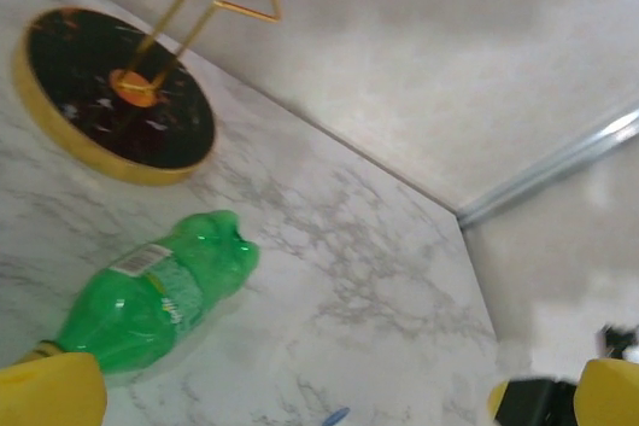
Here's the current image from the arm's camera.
How far does the arm still need to advance before the fingertips are even with the green bottle at (150,297)?
Answer: 13.0 cm
how far left-right is the green bottle at (150,297) relative to the hand
Answer: left 10.1 cm
